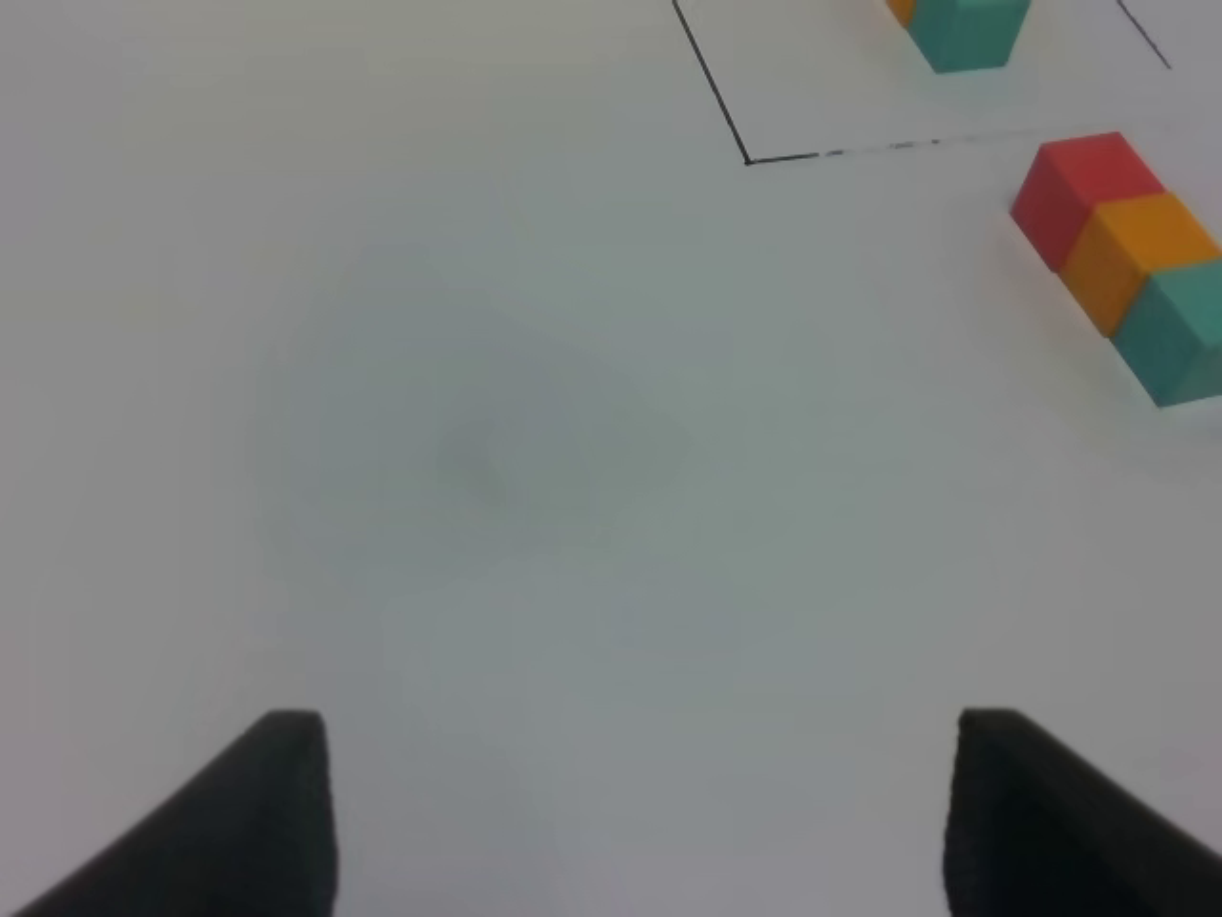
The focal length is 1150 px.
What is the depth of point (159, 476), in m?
0.408
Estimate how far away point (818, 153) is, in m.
0.536
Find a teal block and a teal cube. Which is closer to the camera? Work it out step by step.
Teal block: at (1169, 339), depth ≈ 44.1 cm
Teal cube: at (957, 33), depth ≈ 55.9 cm
Comparison: 44.1 < 55.9
Closer: teal block
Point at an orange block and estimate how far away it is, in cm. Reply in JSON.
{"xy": [1135, 237], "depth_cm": 45.6}
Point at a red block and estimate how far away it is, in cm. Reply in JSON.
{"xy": [1079, 172], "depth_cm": 47.9}
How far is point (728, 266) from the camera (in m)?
0.489
